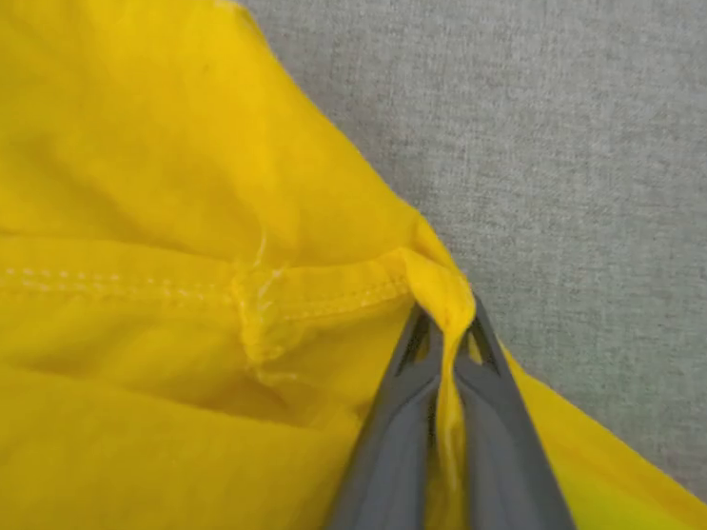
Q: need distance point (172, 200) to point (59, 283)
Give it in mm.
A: 27
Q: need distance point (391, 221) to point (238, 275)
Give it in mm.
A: 36
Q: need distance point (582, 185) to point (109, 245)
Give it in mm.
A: 108
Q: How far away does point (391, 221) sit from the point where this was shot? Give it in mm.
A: 105
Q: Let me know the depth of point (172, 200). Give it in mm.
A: 114
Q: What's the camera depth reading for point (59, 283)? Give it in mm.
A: 109
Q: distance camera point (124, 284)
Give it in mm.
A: 110
